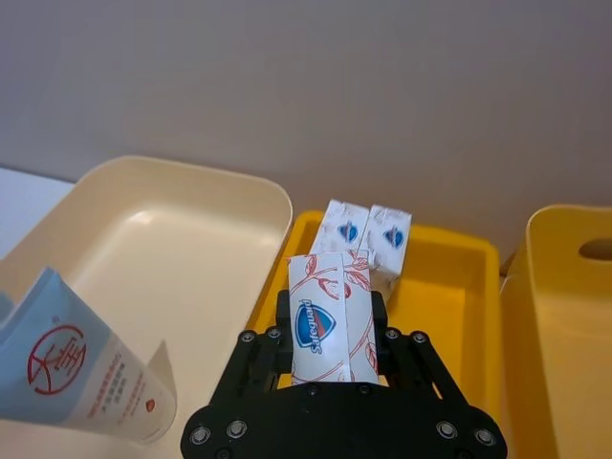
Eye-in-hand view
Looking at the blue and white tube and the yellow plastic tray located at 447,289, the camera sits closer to the blue and white tube.
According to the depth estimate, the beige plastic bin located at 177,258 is 42.8 cm from the camera.
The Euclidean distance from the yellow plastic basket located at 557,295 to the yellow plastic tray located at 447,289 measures 10.0 cm.
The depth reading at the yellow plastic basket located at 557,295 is 35.4 cm.
